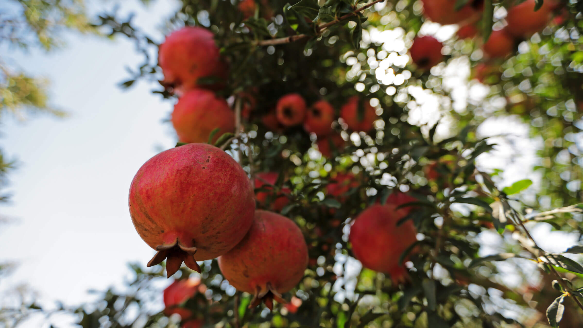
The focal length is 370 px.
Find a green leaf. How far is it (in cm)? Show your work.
Pixel: (492, 258)
Edge pixels: (468, 265), (521, 256)
Span in the image = √((521 − 468)² + (265 − 256)²) = 54 px
True span ≈ 4.8 cm
Depth = focal length × true span / span in the image = 370 × 4.8 / 54 = 32.9 cm
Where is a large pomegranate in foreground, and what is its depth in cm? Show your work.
Pixel: (191, 204)
Edge pixels: (146, 243), (238, 164)
Span in the image = √((238 − 146)² + (243 − 164)²) = 121 px
True span ≈ 8.8 cm
Depth = focal length × true span / span in the image = 370 × 8.8 / 121 = 26.9 cm
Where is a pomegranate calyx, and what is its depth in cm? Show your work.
Pixel: (175, 257)
Edge pixels: (152, 257), (195, 260)
Span in the image = √((195 − 152)² + (260 − 257)²) = 43 px
True span ≈ 3.1 cm
Depth = focal length × true span / span in the image = 370 × 3.1 / 43 = 26.7 cm
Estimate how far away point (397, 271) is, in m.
0.43
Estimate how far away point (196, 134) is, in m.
0.44
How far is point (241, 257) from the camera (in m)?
0.31
